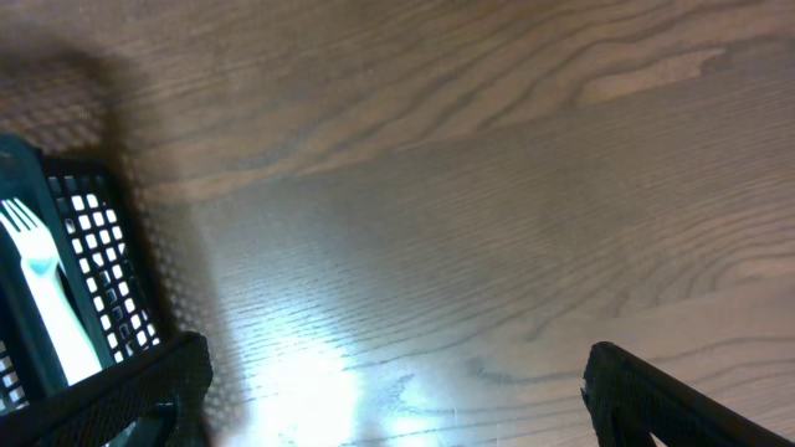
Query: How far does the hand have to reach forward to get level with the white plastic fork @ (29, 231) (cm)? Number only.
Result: 17.8
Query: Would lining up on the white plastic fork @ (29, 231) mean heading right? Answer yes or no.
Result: No.
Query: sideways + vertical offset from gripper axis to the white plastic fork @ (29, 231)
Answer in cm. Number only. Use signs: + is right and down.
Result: -25.6, 5.1
